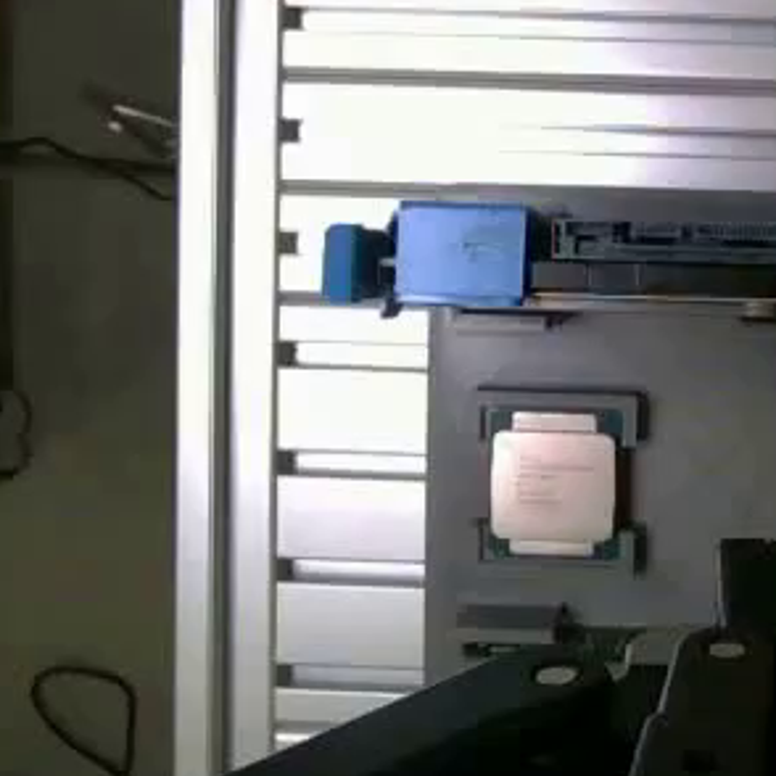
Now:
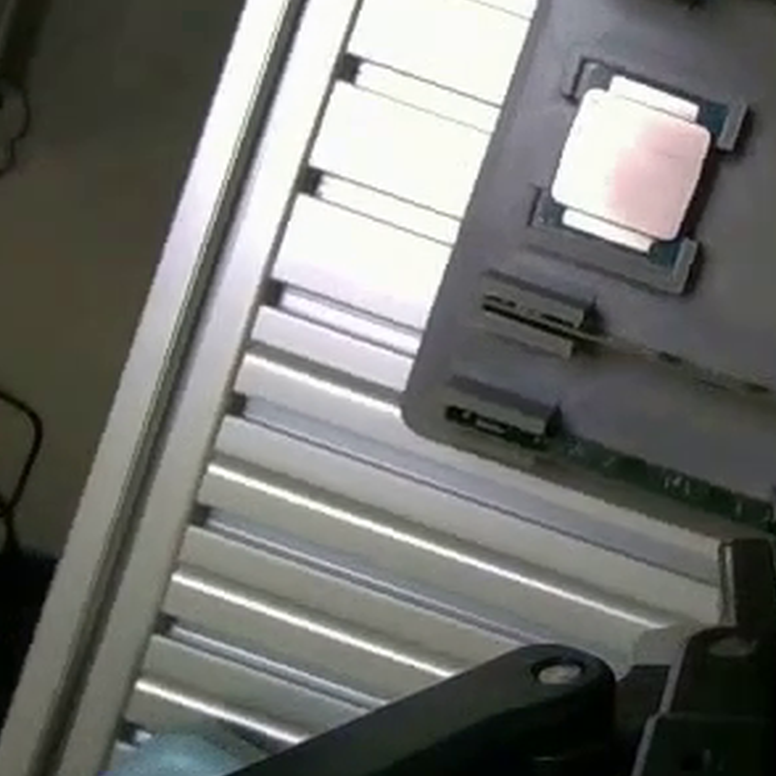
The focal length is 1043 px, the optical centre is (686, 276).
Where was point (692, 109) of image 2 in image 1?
[591, 421]
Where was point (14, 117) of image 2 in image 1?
[15, 417]
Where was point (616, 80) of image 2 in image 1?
[516, 416]
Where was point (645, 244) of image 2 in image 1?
[588, 548]
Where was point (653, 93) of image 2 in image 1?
[551, 418]
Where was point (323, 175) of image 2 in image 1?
[293, 558]
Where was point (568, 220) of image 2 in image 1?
[515, 548]
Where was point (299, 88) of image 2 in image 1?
[247, 492]
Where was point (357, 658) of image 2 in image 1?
out of view
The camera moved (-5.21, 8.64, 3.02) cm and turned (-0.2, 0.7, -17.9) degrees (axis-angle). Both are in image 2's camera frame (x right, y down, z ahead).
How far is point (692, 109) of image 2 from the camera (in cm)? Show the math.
In image 1: (591, 421)
Lens distortion: small
Without the rotation = (591, 421) rotated by (0.2, -0.7, 17.9) degrees = (539, 379)
Parallax in y = 379 - 109 = 270 px
Pixels from centre = 379 - 276 = 103 px
Depth = (focal length · move down - pixels from centre · move ahead) / parallax = (1043 · 8.64 - 103 · 3.02) / 270 = (9011.52 - 311.06) / 270 = 8700.46 / 270 = 32.2 cm
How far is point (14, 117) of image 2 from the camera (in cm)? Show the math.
In image 1: (15, 417)
Lens distortion: too large to triangulate
Depth by eye ≈ 118.3 cm
